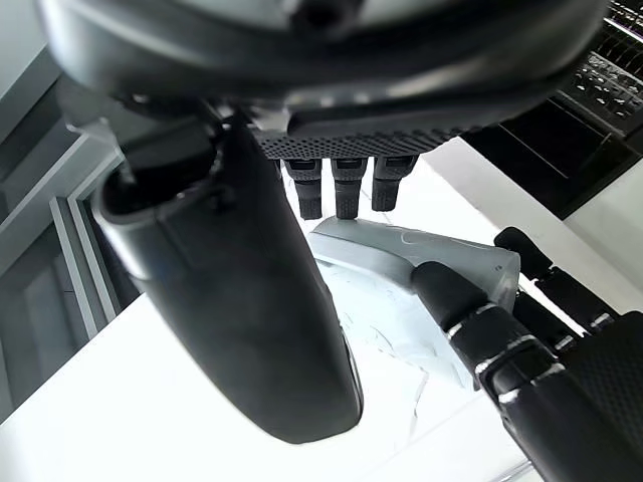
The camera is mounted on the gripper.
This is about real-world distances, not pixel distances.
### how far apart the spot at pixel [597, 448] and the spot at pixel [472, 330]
Close to 40 millimeters.

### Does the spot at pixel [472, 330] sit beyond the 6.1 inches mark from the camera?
No

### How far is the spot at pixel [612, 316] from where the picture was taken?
146 millimeters, roughly.

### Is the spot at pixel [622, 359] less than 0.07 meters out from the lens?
No

